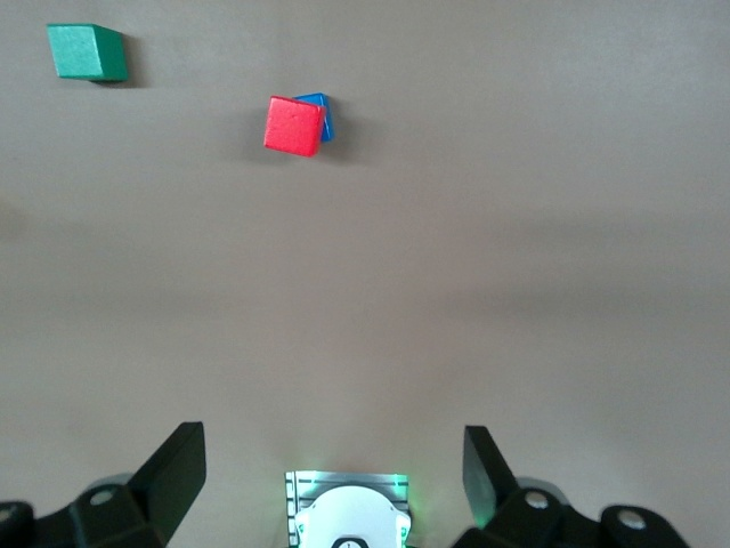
<question>If you faced the camera, which of your ears, left or right, would be nearer to the green block at <87, 50>?</question>
<answer>Right</answer>
<question>If this image were displayed mirrored, would the green block at <87, 50> show up on the right or left half?</question>
<answer>Right</answer>
